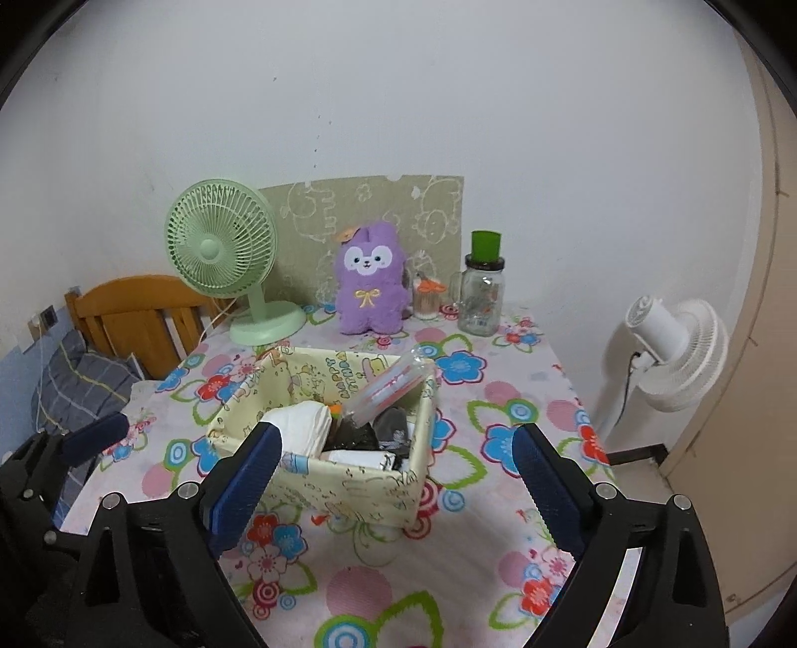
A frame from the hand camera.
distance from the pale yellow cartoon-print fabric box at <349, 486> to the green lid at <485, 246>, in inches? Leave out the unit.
16.5
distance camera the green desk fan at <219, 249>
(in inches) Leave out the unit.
16.2
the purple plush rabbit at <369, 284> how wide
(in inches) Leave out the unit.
4.9
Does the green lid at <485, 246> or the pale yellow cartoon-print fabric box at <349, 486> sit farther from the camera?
green lid
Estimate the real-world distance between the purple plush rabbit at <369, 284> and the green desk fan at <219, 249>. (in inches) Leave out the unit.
10.5
